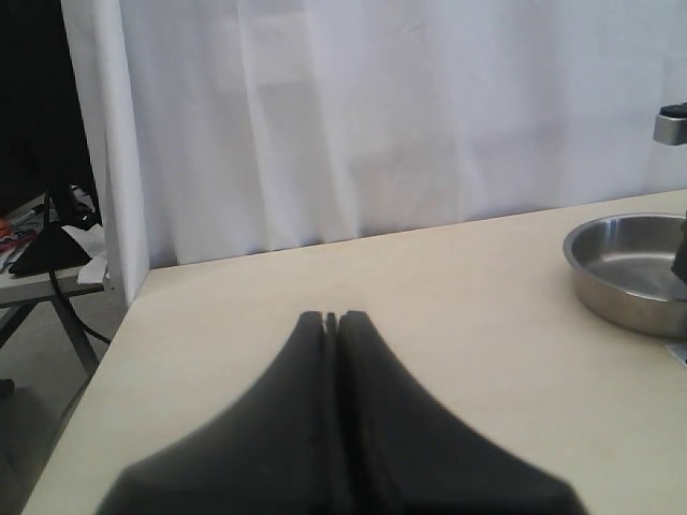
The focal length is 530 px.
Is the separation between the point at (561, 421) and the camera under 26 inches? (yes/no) Yes.
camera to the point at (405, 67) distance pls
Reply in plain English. It's roughly 24.5 inches from the lens.
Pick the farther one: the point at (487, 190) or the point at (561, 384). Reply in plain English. Looks like the point at (487, 190).
